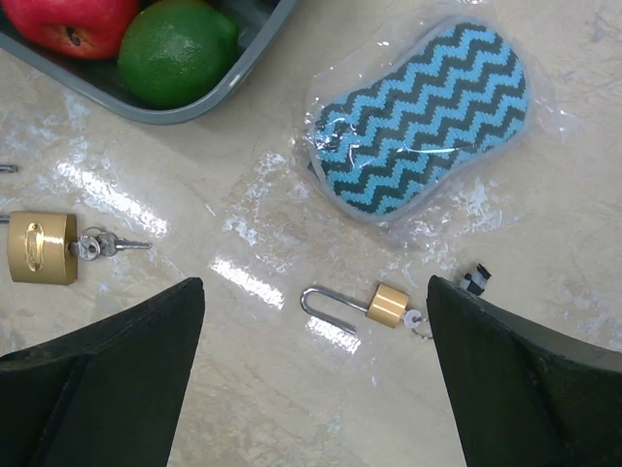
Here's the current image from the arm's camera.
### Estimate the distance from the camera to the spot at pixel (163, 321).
approximately 0.109 meters

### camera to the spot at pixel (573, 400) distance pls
approximately 0.063 meters

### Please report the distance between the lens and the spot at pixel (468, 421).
approximately 0.108 meters

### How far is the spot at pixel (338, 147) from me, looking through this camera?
approximately 0.245 meters

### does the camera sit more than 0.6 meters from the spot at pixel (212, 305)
nope

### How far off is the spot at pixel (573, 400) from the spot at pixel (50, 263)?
approximately 0.343 meters

